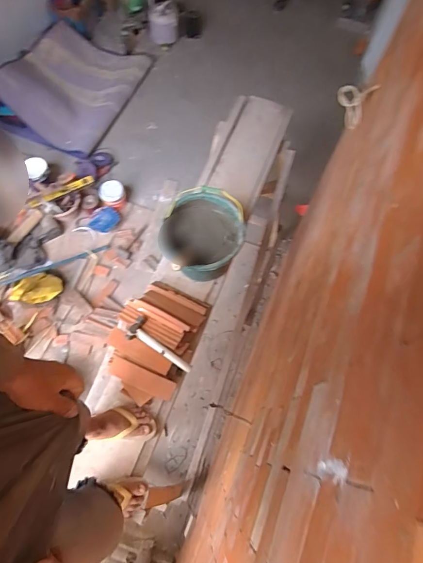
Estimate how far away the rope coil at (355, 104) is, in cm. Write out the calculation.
Edges: (375, 84), (349, 129)
Physical size parallel to the image plane ≈ 18.4 cm
Size in the image = √((375 - 349)² + (129 - 84)²) = 52 px
Focal length ≈ 370 px
Depth = focal length · physical size / size in the image = 370 · 18.4 / 52 = 130.9 cm
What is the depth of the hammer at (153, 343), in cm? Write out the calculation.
Edges: (136, 320), (187, 373)
Physical size parallel to the image plane ≈ 25.4 cm
Size in the image = √((187 - 136)² + (373 - 320)²) = 74 px
Depth = focal length · physical size / size in the image = 370 · 25.4 / 74 = 127.0 cm
